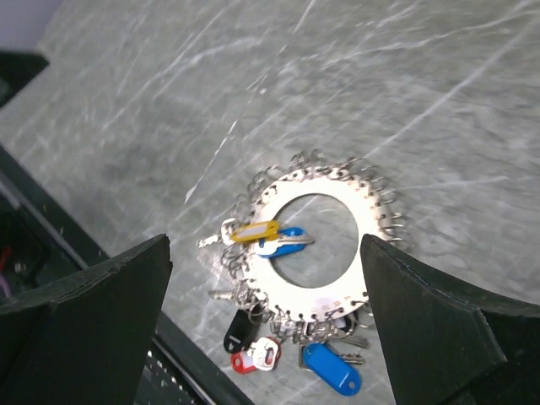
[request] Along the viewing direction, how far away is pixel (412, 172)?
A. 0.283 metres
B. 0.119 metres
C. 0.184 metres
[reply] A
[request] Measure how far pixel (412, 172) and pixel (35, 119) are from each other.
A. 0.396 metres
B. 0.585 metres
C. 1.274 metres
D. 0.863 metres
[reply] B
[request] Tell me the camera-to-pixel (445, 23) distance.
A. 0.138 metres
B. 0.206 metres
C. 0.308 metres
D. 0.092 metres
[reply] C
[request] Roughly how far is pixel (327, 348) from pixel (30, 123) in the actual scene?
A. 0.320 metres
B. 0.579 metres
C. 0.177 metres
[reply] B
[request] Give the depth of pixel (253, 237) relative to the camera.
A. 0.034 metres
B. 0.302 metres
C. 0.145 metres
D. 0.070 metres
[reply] B
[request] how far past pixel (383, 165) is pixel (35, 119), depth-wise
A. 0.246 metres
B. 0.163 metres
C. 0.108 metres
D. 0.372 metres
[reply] A
